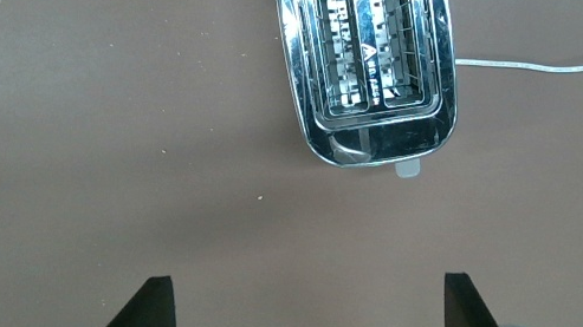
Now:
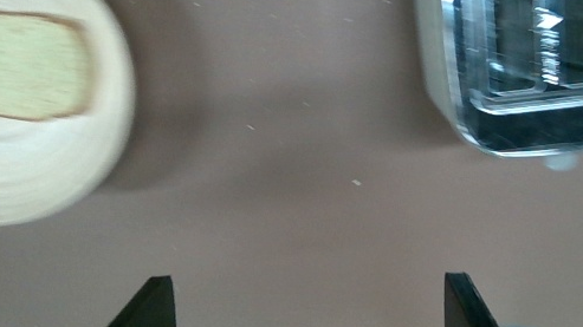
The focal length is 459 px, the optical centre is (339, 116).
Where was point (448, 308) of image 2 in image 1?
on the gripper
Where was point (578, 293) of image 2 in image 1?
hidden
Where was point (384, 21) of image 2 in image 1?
[275, 55]
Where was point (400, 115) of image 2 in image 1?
[295, 135]
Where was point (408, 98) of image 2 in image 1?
hidden
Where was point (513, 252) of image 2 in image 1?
[405, 254]
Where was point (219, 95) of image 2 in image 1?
[135, 123]
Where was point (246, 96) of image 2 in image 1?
[159, 124]
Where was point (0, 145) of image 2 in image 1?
out of view
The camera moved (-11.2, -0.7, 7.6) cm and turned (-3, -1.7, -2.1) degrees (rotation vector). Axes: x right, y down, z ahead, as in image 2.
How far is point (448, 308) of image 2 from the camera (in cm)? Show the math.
Match in image 1: it moves with the camera, so can't triangulate
Depth by eye ≈ 14.3 cm
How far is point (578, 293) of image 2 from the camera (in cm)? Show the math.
Match in image 1: hidden, so can't triangulate
Depth by eye ≈ 57.5 cm
